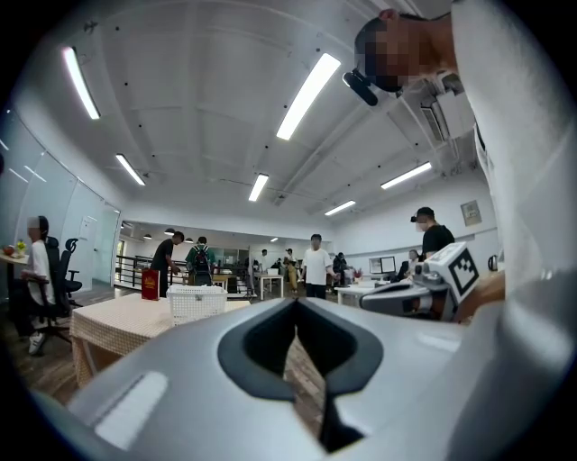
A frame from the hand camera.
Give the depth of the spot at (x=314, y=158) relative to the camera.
2.94 m.
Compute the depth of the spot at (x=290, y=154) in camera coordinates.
2.94 m.
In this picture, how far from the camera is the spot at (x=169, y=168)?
3.08 m.
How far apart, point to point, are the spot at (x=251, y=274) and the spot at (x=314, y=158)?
3.52 m.
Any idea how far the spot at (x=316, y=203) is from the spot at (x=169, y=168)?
5.16 m.
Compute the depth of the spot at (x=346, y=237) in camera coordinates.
5.41 m.
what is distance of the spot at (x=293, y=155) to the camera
2.96 m.
